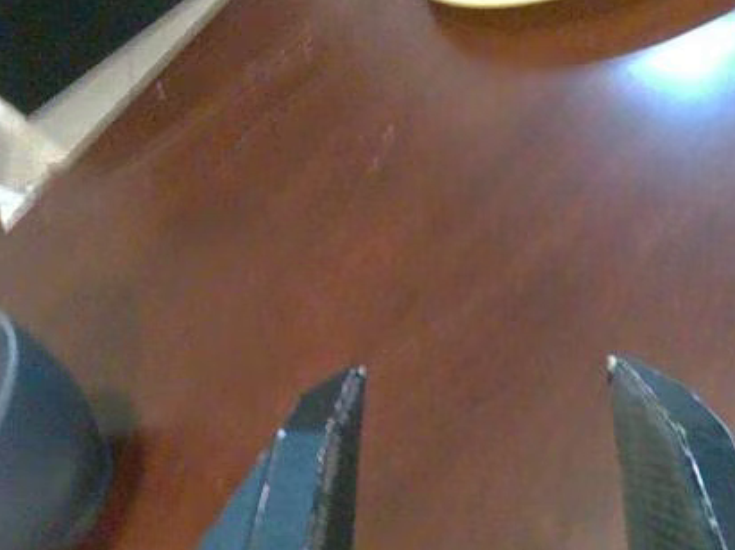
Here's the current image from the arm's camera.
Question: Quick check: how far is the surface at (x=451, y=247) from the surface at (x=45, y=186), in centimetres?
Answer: 31.9cm

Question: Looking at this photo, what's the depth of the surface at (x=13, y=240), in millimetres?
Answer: 452mm

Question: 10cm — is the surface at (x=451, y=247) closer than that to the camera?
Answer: no

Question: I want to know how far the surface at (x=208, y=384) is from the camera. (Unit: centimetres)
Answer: 28.7cm

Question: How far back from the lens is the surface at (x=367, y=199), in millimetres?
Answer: 296mm

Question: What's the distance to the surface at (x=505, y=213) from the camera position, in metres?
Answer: 0.251m

